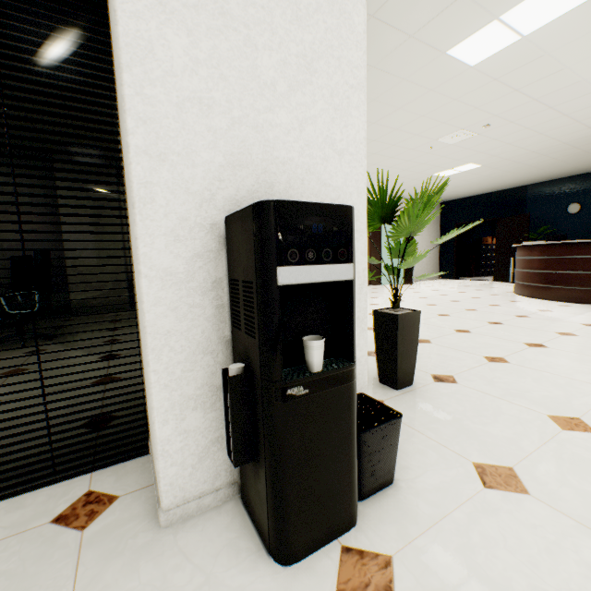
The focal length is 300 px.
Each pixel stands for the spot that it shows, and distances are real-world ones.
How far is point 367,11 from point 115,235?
563 centimetres

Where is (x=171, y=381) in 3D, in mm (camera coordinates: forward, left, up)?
(1033, 434, -302)

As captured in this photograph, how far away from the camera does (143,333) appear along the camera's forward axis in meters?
1.08

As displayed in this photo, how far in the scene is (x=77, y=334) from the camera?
4145 millimetres

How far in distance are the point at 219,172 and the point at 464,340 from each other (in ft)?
10.5

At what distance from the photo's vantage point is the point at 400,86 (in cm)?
361

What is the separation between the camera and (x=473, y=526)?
1023 millimetres

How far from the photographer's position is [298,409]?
2.86 feet

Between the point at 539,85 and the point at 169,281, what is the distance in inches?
201

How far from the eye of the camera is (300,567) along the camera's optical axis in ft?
2.98

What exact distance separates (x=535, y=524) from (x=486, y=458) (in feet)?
1.14

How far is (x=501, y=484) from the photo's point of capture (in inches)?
47.6

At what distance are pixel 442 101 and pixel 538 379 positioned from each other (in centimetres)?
371

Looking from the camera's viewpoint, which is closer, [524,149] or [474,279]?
[524,149]

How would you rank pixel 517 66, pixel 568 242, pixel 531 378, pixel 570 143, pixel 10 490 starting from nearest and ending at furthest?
pixel 10 490 → pixel 531 378 → pixel 517 66 → pixel 568 242 → pixel 570 143

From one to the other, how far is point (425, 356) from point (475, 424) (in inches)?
45.4

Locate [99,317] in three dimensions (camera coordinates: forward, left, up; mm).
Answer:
(5523, 3668, -406)

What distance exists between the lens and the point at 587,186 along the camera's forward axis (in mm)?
7930

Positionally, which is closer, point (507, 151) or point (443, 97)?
point (443, 97)

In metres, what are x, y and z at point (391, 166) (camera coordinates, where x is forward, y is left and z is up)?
(6.81, -2.22, 2.97)

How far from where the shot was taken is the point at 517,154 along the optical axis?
6262 millimetres

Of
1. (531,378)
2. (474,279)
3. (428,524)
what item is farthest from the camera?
(474,279)

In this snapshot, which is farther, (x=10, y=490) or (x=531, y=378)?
(x=531, y=378)
